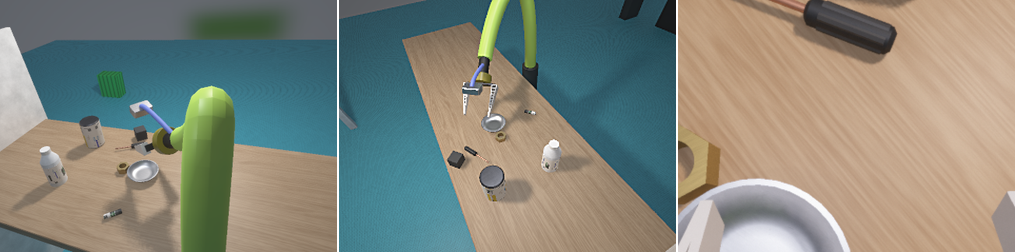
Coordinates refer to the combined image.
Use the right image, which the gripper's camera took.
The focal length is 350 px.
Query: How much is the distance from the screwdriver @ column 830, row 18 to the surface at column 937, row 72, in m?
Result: ~0.074 m
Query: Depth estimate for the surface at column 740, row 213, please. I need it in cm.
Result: ~18.9 cm
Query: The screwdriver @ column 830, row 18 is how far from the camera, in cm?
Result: ~20.8 cm
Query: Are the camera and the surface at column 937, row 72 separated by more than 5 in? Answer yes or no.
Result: yes
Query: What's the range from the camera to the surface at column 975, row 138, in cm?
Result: ~21.1 cm
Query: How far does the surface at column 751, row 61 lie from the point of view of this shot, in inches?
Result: ~8.6 in
